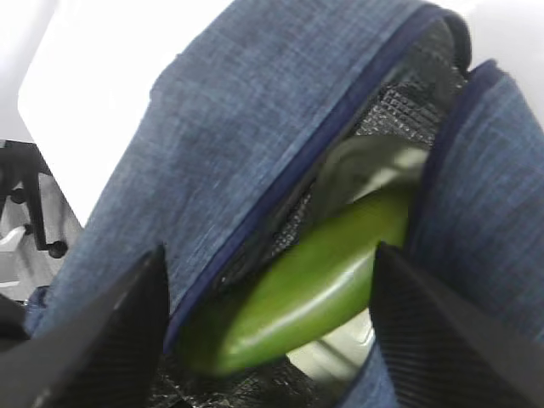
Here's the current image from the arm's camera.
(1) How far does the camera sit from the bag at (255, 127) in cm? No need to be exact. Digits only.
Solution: 12
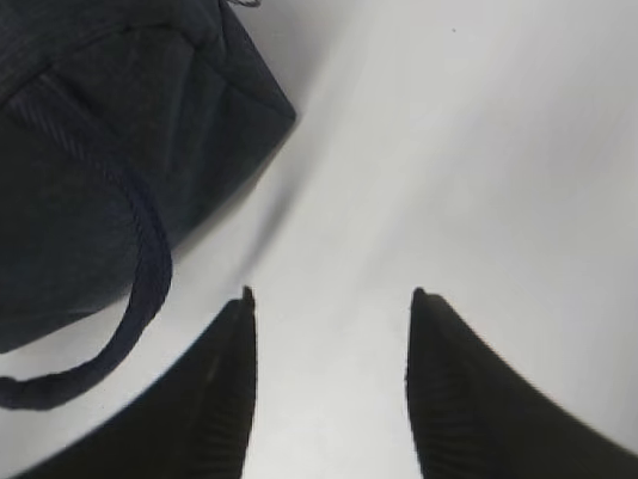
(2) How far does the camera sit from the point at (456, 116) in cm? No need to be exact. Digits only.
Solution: 34
